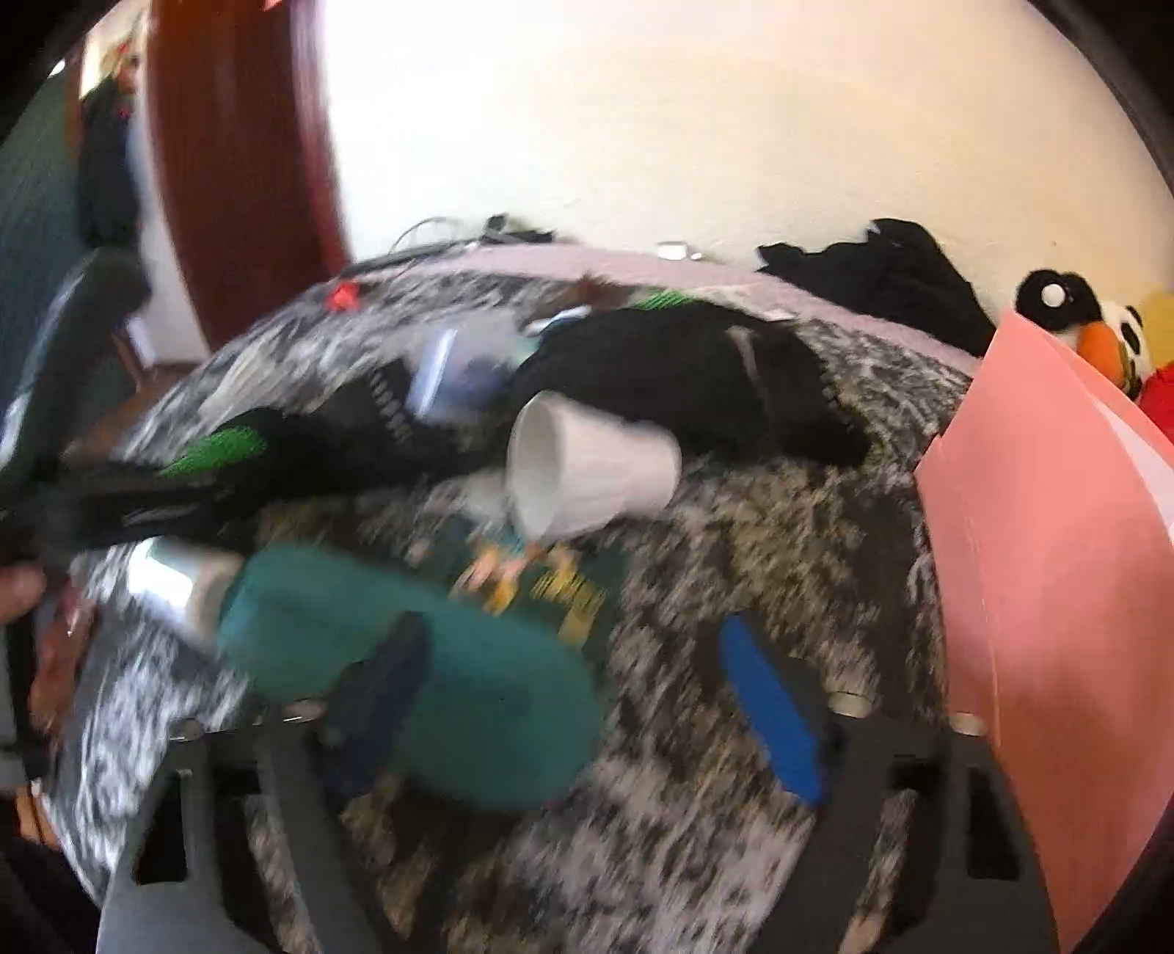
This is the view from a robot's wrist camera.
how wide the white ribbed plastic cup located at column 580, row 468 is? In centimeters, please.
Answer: Maybe 7.6 cm.
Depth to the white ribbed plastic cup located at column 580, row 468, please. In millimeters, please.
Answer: Depth: 178 mm.
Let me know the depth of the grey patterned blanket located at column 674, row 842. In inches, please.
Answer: Close to 4.6 in.
